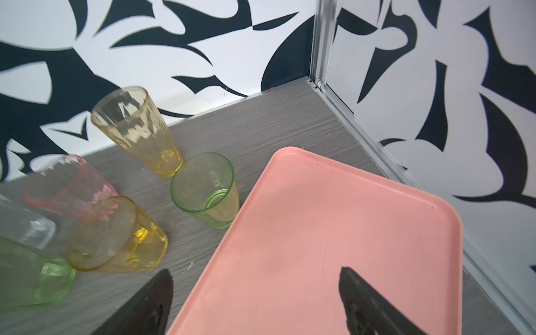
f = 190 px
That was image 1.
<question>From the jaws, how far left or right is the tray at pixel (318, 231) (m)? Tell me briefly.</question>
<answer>About 0.090 m to the right, I think.</answer>
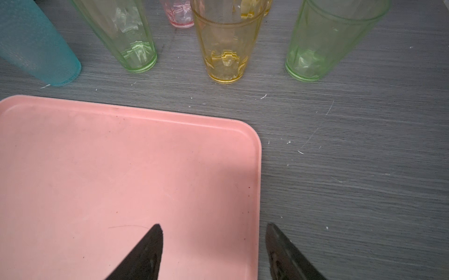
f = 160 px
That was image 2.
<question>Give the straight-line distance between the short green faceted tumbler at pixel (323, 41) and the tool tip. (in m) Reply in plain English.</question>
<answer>Around 0.213 m to the short green faceted tumbler at pixel (323, 41).</answer>
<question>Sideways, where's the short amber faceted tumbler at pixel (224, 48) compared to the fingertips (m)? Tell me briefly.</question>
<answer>I'd say 0.013 m to the right.</answer>
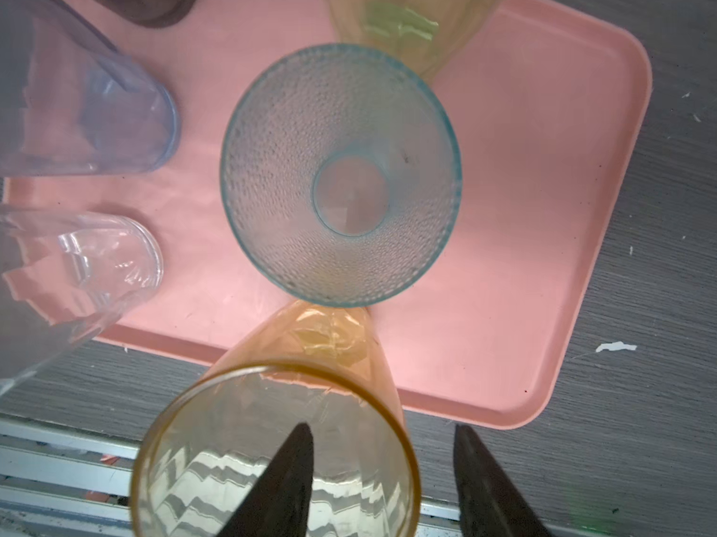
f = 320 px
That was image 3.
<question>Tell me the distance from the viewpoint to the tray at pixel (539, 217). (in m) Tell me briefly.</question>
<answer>About 0.229 m from the camera.</answer>
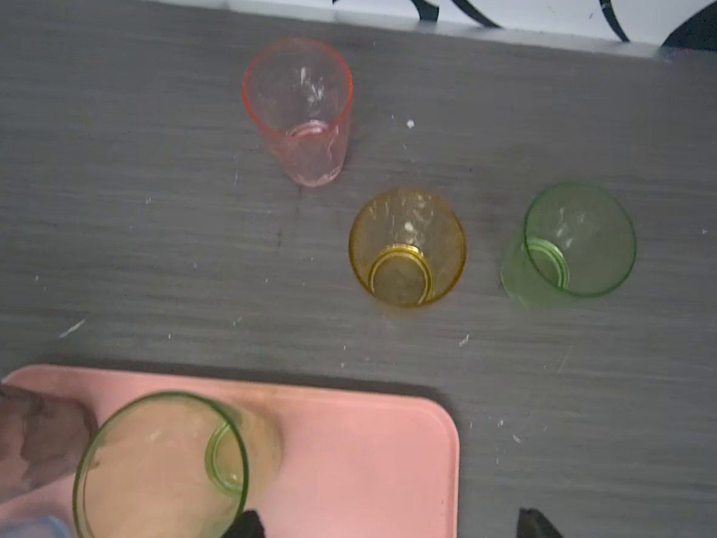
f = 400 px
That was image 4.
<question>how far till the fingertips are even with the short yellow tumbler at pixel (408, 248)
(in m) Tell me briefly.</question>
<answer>Looks like 0.293 m.</answer>
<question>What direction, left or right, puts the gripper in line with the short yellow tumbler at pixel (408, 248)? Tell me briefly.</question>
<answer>That's right.</answer>
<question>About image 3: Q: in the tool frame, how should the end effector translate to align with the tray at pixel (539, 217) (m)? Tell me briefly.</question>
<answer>Jog 0.115 m to the right and 0.009 m up.</answer>
